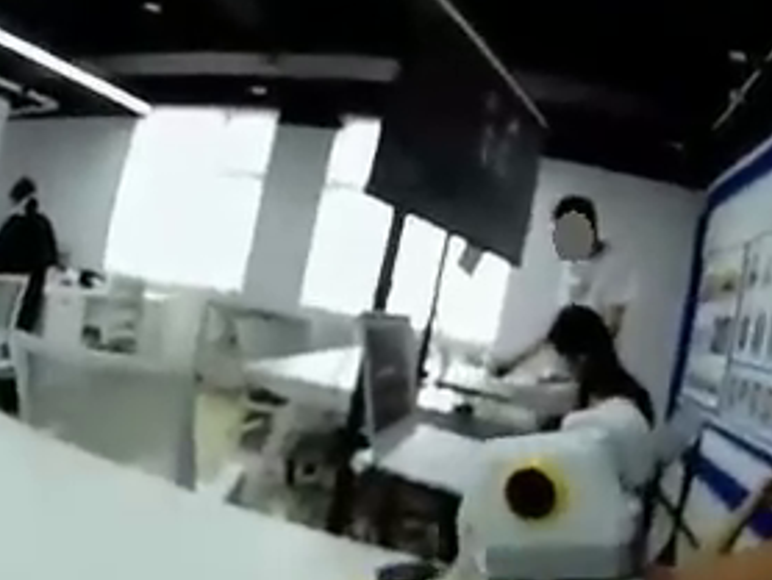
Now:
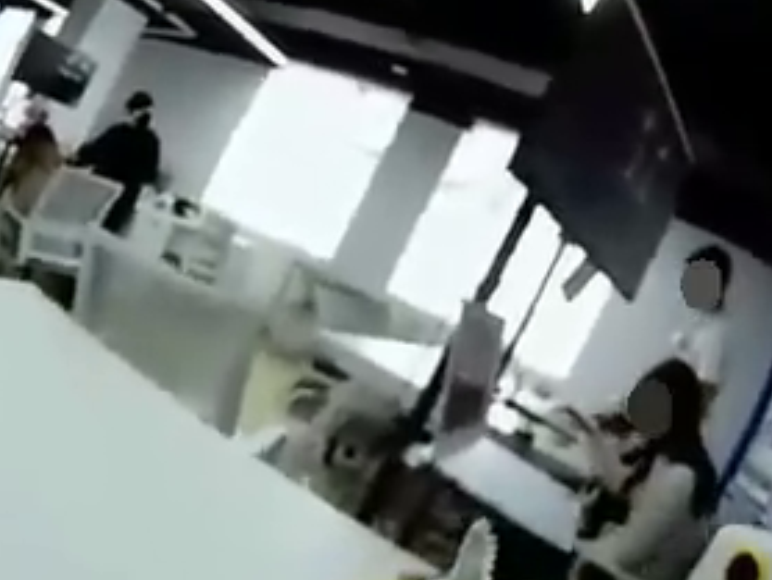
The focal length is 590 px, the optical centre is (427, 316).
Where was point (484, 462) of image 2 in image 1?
[424, 449]
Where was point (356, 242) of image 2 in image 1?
[261, 265]
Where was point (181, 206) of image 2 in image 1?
[87, 278]
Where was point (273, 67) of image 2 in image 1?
[138, 117]
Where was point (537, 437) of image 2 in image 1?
[475, 407]
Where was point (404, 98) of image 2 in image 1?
[270, 115]
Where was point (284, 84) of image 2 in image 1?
[152, 130]
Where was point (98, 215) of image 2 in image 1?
[13, 311]
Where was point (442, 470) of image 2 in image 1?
[386, 468]
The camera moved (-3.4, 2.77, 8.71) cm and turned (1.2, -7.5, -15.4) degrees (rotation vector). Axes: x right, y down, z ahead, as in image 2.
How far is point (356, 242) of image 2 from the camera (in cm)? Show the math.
Match in image 1: (261, 265)
Lens distortion: small
Corrected for the turn = (261, 265) rotated by (-1.2, 7.5, 15.4) degrees = (358, 248)
Disparity in y = 248 - 242 = 6 px, too small to triangulate
Estimated depth: about 506.6 cm
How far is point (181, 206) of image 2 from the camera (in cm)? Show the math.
Match in image 1: (87, 278)
Lens distortion: too large to triangulate
Estimated depth: about 435.5 cm
